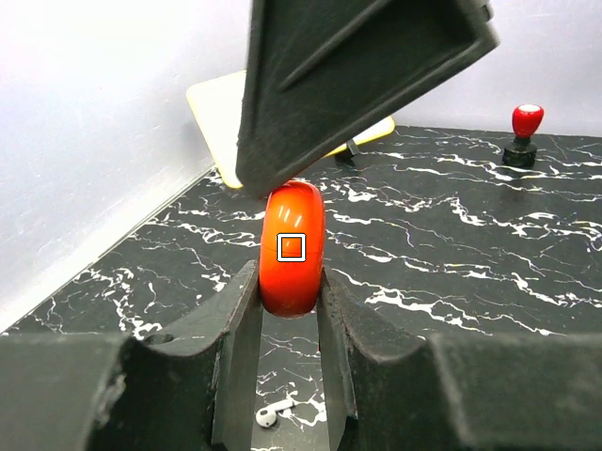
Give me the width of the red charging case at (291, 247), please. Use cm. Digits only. 2.0
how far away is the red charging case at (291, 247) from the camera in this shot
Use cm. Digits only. 11.3
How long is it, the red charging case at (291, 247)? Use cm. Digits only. 4.6
